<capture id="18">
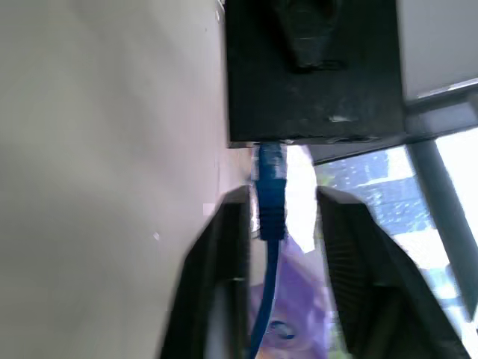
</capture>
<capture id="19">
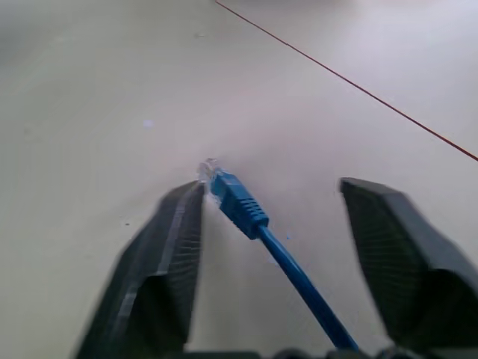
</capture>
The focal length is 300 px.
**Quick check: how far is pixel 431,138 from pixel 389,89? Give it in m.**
0.037 m

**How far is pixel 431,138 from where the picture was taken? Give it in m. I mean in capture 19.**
0.146 m

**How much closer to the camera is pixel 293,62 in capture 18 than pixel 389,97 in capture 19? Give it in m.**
0.085 m

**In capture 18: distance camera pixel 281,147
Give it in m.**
0.088 m

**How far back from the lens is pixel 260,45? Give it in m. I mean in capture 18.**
0.077 m

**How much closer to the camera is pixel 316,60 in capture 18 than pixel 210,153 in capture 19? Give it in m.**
0.063 m

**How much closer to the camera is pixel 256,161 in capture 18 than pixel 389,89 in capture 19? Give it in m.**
0.077 m

